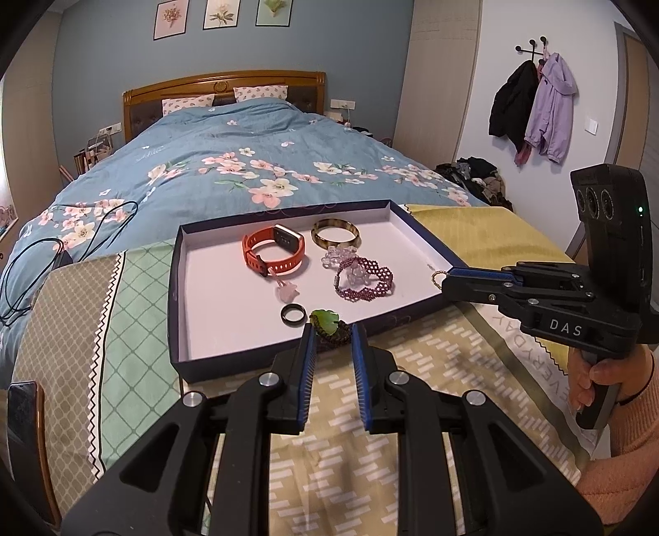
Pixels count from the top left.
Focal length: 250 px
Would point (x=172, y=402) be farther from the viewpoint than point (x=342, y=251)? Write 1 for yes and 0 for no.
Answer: 0
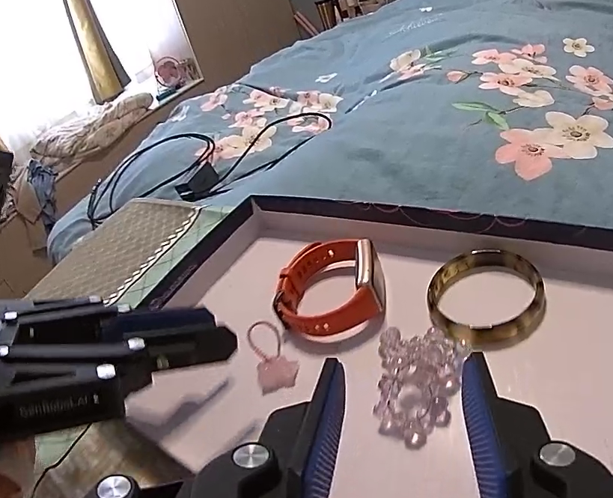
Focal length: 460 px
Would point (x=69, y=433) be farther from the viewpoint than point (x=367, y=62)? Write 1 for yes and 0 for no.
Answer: 0
